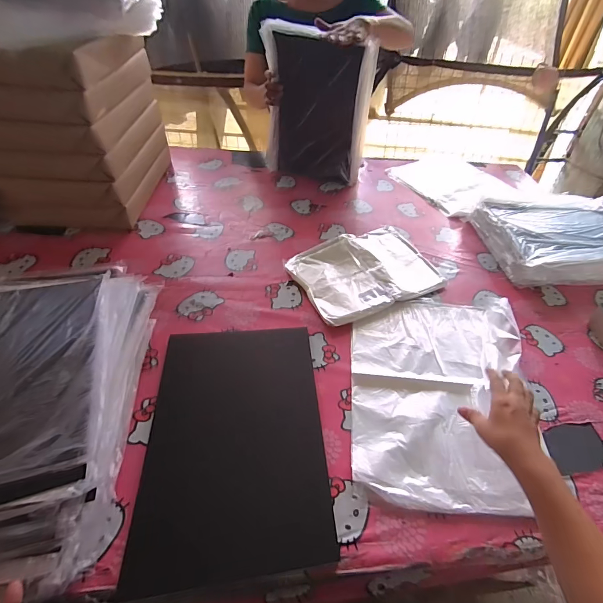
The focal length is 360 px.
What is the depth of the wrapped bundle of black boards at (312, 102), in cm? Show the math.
Edges: (315, 28), (315, 180)
Physical size: about 44.2 cm
Size in the image = 180 - 28 = 152 px
Depth = focal length * physical size / size in the image = 360 * 44.2 / 152 = 104.7 cm
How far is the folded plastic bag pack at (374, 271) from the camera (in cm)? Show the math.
Edges: (285, 266), (444, 284)
Physical size: about 37.5 cm
Size in the image = sqrt((444 - 285)^2 + (284 - 266)^2) = 160 px
Depth = focal length * physical size / size in the image = 360 * 37.5 / 160 = 84.4 cm
